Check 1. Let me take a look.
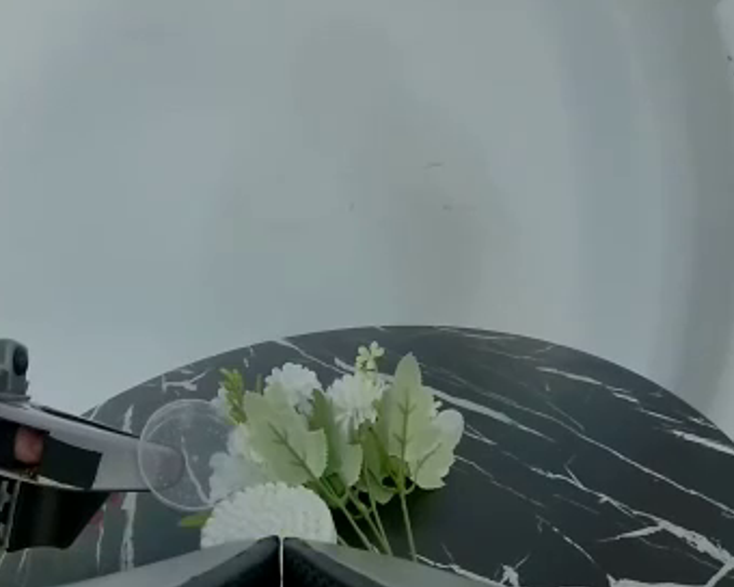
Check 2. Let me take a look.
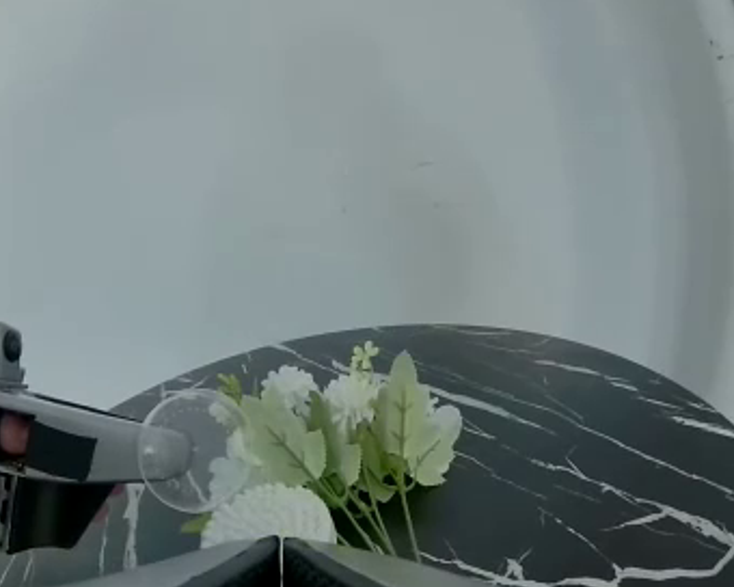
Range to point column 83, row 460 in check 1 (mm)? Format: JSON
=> {"estimate_mm": 99}
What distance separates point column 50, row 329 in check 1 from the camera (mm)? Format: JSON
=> {"estimate_mm": 589}
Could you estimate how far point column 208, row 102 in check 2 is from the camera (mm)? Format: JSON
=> {"estimate_mm": 565}
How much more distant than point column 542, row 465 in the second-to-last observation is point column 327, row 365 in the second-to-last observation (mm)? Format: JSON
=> {"estimate_mm": 238}
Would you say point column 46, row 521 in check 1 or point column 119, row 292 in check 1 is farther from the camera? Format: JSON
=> {"estimate": "point column 119, row 292 in check 1"}
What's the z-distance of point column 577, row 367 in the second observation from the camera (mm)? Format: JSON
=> {"estimate_mm": 368}
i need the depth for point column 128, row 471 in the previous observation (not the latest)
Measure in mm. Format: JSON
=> {"estimate_mm": 117}
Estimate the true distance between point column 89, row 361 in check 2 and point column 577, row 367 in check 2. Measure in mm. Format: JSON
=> {"estimate_mm": 957}
